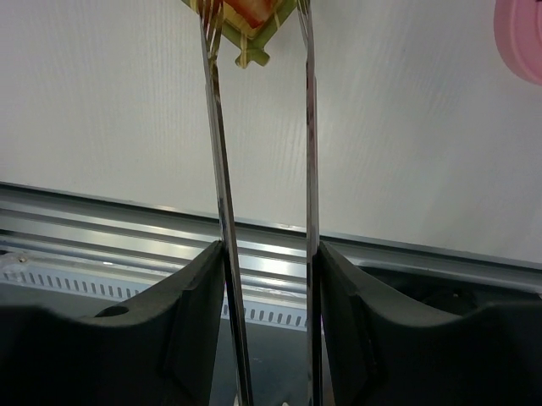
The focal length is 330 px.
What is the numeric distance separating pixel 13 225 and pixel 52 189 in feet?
0.261

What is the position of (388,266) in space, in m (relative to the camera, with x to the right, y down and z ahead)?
(0.119, 0.062, 0.345)

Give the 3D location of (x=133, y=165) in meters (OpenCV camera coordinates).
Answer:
(-0.132, -0.039, 0.309)

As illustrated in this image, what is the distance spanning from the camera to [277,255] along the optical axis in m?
0.355

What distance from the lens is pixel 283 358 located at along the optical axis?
451 millimetres

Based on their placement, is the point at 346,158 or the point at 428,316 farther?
the point at 346,158

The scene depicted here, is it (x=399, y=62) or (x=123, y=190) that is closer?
(x=399, y=62)

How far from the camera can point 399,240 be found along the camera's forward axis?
0.333 metres

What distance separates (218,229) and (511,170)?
0.275 meters

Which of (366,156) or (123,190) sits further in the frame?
(123,190)

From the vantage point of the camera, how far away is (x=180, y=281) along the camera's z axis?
0.320 ft

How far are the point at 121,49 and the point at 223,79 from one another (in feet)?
0.266

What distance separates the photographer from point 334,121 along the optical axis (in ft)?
0.893

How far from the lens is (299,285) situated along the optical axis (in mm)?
376

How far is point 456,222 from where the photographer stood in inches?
12.44

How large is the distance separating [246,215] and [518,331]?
30.2 cm

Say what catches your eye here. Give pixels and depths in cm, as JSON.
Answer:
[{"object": "pink lid", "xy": [521, 38], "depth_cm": 21.6}]

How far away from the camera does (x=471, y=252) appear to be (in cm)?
33.5
